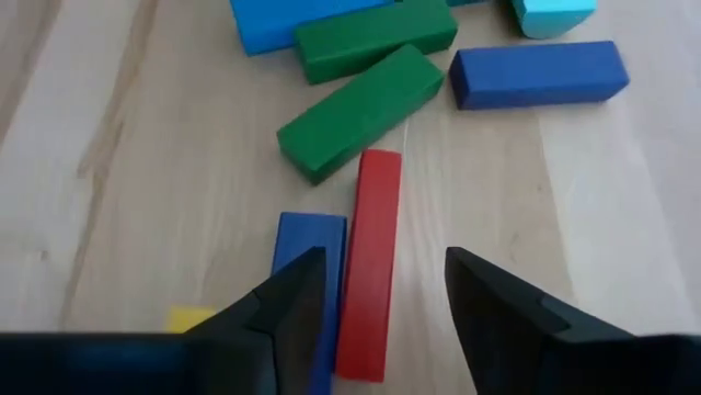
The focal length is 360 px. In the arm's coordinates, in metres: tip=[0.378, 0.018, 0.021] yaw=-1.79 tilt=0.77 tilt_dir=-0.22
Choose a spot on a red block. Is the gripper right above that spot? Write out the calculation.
Red block: at (362, 350)
Going straight down, the gripper lands at: (386, 264)
Error right in the picture ≈ -0.009 m
Error up in the picture ≈ -0.025 m
Picture right, in the arm's axes = (cos(yaw), sin(yaw)) = (cos(-1.79), sin(-1.79)) = (-0.217, -0.976)
Picture up, in the arm's axes = (-sin(yaw), cos(yaw)) = (0.976, -0.217)
Move = error right × picture right + error up × picture up = -0.009 × (-0.217, -0.976) + (-0.025) × (0.976, -0.217) = (-0.022, 0.014) m
Goal = tip + move = (0.378, 0.018) + (-0.022, 0.014) = (0.356, 0.032) m
Length of the move = √((-0.022)² + 0.014²) = 0.026 m
Lined up (within 0.02 m)? 0.026 ≥ 0.02, so no
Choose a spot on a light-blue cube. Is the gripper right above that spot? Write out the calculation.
Light-blue cube: at (549, 17)
Going straight down, the gripper lands at: (386, 264)
Error right in the picture ≈ 0.083 m
Error up in the picture ≈ 0.121 m
Picture right, in the arm's axes = (cos(yaw), sin(yaw)) = (cos(-1.79), sin(-1.79)) = (-0.217, -0.976)
Picture up, in the arm's axes = (-sin(yaw), cos(yaw)) = (0.976, -0.217)
Move = error right × picture right + error up × picture up = 0.083 × (-0.217, -0.976) + 0.121 × (0.976, -0.217) = (0.100, -0.107) m
Goal = tip + move = (0.378, 0.018) + (0.100, -0.107) = (0.478, -0.089) m
Length of the move = √(0.100² + (-0.107)²) = 0.146 m
Lined up (within 0.02 m)? 0.146 ≥ 0.02, so no
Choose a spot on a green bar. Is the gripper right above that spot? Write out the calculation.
Green bar: at (348, 120)
Going straight down, the gripper lands at: (386, 264)
Error right in the picture ≈ -0.013 m
Error up in the picture ≈ 0.062 m
Picture right, in the arm's axes = (cos(yaw), sin(yaw)) = (cos(-1.79), sin(-1.79)) = (-0.217, -0.976)
Picture up, in the arm's axes = (-sin(yaw), cos(yaw)) = (0.976, -0.217)
Move = error right × picture right + error up × picture up = -0.013 × (-0.217, -0.976) + 0.062 × (0.976, -0.217) = (0.063, -0.001) m
Goal = tip + move = (0.378, 0.018) + (0.063, -0.001) = (0.441, 0.017) m
Length of the move = √(0.063² + (-0.001)²) = 0.063 m
Lined up (within 0.02 m)? 0.063 ≥ 0.02, so no
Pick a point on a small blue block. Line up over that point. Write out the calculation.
Small blue block: at (529, 76)
Going straight down, the gripper lands at: (386, 264)
Error right in the picture ≈ 0.067 m
Error up in the picture ≈ 0.087 m
Picture right, in the arm's axes = (cos(yaw), sin(yaw)) = (cos(-1.79), sin(-1.79)) = (-0.217, -0.976)
Picture up, in the arm's axes = (-sin(yaw), cos(yaw)) = (0.976, -0.217)
Move = error right × picture right + error up × picture up = 0.067 × (-0.217, -0.976) + 0.087 × (0.976, -0.217) = (0.070, -0.084) m
Goal = tip + move = (0.378, 0.018) + (0.070, -0.084) = (0.448, -0.066) m
Length of the move = √(0.070² + (-0.084)²) = 0.109 m
Lined up before moving (within 0.02 m)? 0.109 ≥ 0.02, so no
